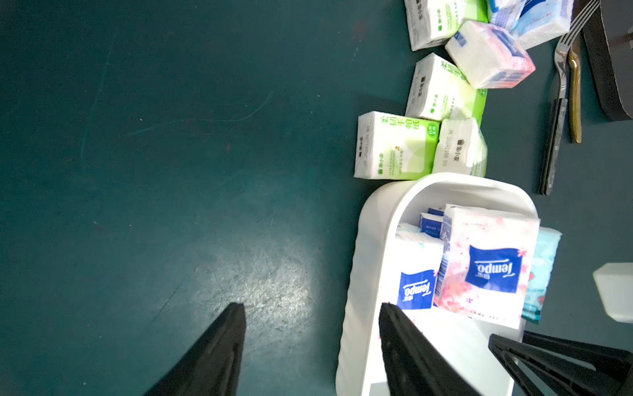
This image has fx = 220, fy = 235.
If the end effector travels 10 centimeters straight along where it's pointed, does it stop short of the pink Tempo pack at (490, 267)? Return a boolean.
false

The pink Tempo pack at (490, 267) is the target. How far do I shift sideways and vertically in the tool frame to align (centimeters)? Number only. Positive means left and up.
-13.4, -3.5

